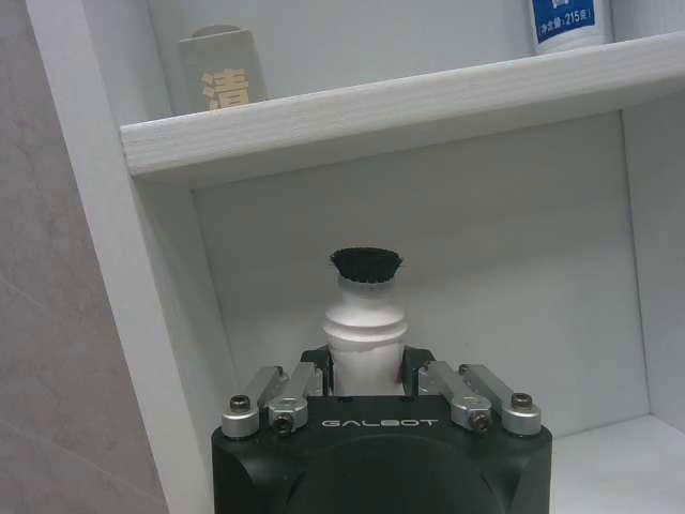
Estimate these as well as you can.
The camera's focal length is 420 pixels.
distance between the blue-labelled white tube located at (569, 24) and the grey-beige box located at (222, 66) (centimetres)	18.0
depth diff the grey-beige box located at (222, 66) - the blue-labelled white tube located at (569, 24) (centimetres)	-4.0
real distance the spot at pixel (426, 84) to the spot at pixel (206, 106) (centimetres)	9.2
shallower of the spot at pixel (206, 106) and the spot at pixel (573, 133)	spot at pixel (206, 106)
